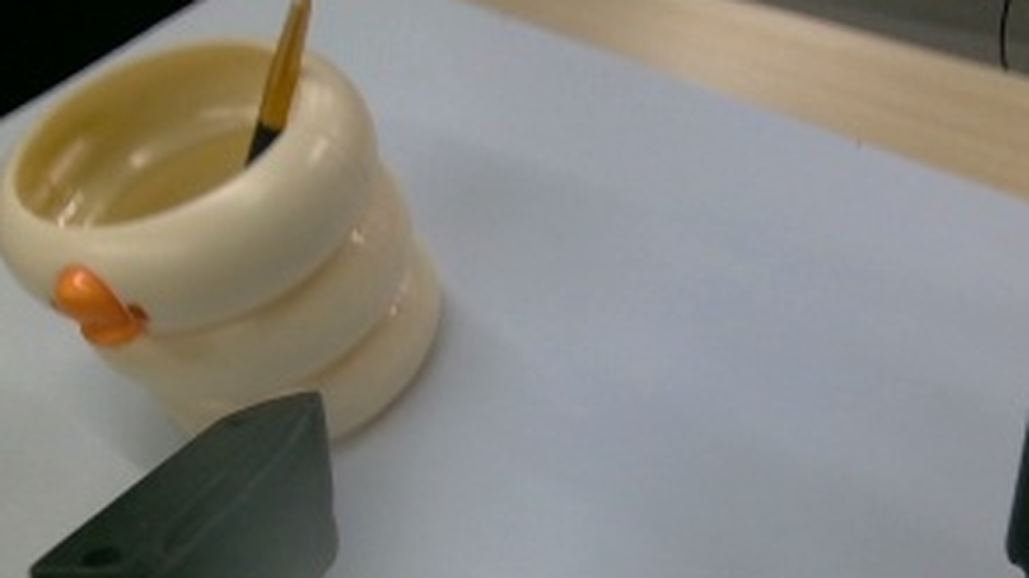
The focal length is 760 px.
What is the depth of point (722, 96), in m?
0.34
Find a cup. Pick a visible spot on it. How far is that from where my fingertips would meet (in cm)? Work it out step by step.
Where the fingertips would meet: pixel (661, 418), depth ≈ 11.2 cm
Cup: pixel (232, 267), depth ≈ 18.5 cm
Forward = object depth − fingertip depth = 18.5 − 11.2 = 7.3 cm
Right of the fingertips ≈ -9.9 cm
Down from the fingertips ≈ -3.2 cm
Straight-line distance = √(forward² + right² + down²) = √(7.3² + (-9.9)² + (-3.2)²) = 12.7 cm
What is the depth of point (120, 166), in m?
0.22
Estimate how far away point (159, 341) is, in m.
0.20
